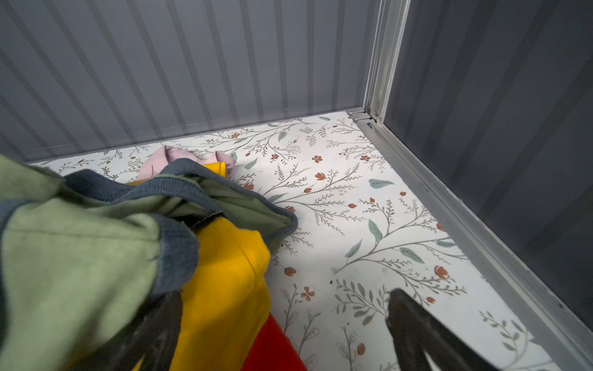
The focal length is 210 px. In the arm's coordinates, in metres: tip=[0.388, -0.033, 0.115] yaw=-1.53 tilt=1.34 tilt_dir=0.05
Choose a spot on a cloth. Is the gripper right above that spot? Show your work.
Cloth: at (272, 353)
Spot straight below the gripper: (291, 346)
Error right in the picture ~ -0.012 m
Error up in the picture ~ -0.005 m
Picture right, in the arm's axes = (cos(yaw), sin(yaw)) = (cos(-1.53), sin(-1.53)) = (0.041, -0.999)
Picture up, in the arm's axes = (-sin(yaw), cos(yaw)) = (0.999, 0.041)
Move = error right * picture right + error up * picture up = -0.012 * (0.041, -0.999) + (-0.005) * (0.999, 0.041) = (-0.005, 0.012) m
Target = tip + move = (0.388, -0.033) + (-0.005, 0.012) = (0.383, -0.021) m
Distance to move = sqrt((-0.005)**2 + 0.012**2) = 0.013 m
Lined up (within 0.02 m)? 0.013 < 0.02, so yes
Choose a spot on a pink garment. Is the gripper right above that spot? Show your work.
Pink garment: at (165, 155)
Spot straight below the gripper: (291, 346)
Error right in the picture ~ -0.197 m
Error up in the picture ~ 0.245 m
Picture right, in the arm's axes = (cos(yaw), sin(yaw)) = (cos(-1.53), sin(-1.53)) = (0.041, -0.999)
Picture up, in the arm's axes = (-sin(yaw), cos(yaw)) = (0.999, 0.041)
Move = error right * picture right + error up * picture up = -0.197 * (0.041, -0.999) + 0.245 * (0.999, 0.041) = (0.237, 0.207) m
Target = tip + move = (0.388, -0.033) + (0.237, 0.207) = (0.625, 0.174) m
Distance to move = sqrt(0.237**2 + 0.207**2) = 0.315 m
Lined up (within 0.02 m)? 0.315 >= 0.02, so no
